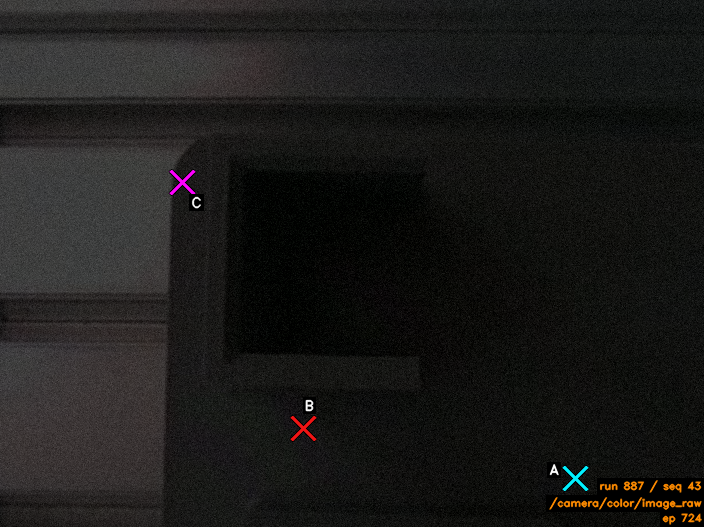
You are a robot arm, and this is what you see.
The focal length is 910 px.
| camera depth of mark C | 180 mm |
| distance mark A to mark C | 96 mm |
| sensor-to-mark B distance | 173 mm |
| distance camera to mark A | 171 mm |
